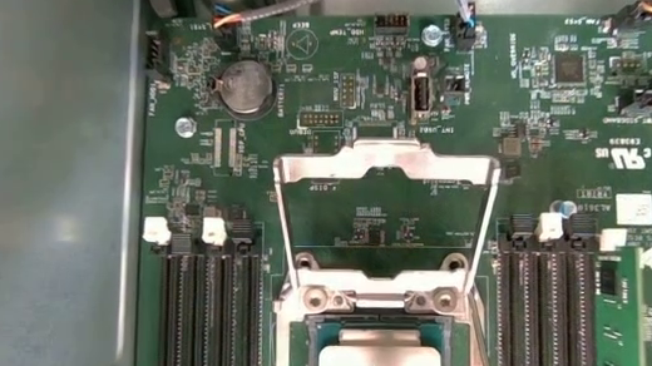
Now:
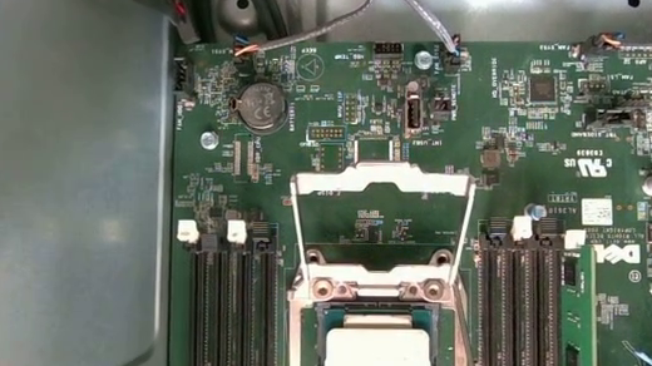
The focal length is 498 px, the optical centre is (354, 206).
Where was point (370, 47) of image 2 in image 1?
[371, 20]
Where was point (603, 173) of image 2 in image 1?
[641, 165]
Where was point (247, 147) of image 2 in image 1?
[229, 135]
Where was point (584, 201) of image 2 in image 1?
[620, 197]
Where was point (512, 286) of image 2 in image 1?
[537, 296]
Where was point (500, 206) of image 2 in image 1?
[522, 203]
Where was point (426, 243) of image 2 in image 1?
[436, 246]
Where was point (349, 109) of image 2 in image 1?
[346, 92]
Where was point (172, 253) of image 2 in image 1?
[141, 258]
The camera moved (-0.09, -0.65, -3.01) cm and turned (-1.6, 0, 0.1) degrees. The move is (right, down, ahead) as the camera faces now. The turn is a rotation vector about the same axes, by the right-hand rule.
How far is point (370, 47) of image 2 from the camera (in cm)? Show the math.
Match in image 1: (371, 20)
Lens distortion: small
Corrected for the turn = (371, 20) rotated by (1.6, 0, -0.1) degrees = (371, 4)
Parallax in y = 4 - 47 = -43 px
Pixels from centre = 4 - 206 = -202 px
Depth = (focal length × move down - pixels from centre × move ahead) / parallax = (498 × (-0.65) - (-202) × (-3.01)) / (-43) = (-323.7 - 608.02) / (-43) = -931.72 / (-43) = 21.7 cm
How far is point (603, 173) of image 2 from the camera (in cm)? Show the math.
Match in image 1: (641, 165)
Lens distortion: small
Corrected for the turn = (641, 165) rotated by (1.6, 0, -0.1) degrees = (642, 150)
Parallax in x = 642 - 603 = 39 px
Pixels from centre = 642 - 354 = 288 px
Depth = (focal length × move right - pixels from centre × move ahead) / parallax = (498 × (-0.09) - 288 × (-3.01)) / 39 = (-44.82 - (-866.88)) / 39 = 822.06 / 39 = 21.1 cm
